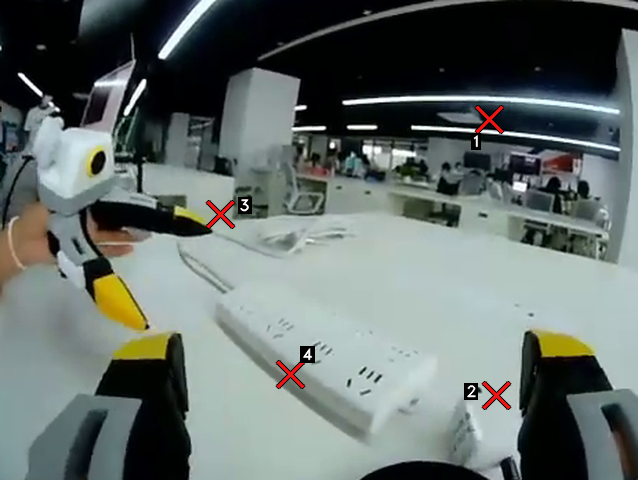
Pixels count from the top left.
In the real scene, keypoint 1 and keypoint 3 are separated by 467.3 centimetres, point to point.
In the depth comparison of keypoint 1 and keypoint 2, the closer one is keypoint 2.
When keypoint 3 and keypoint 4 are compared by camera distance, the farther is keypoint 3.
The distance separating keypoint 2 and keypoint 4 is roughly 17.3 centimetres.
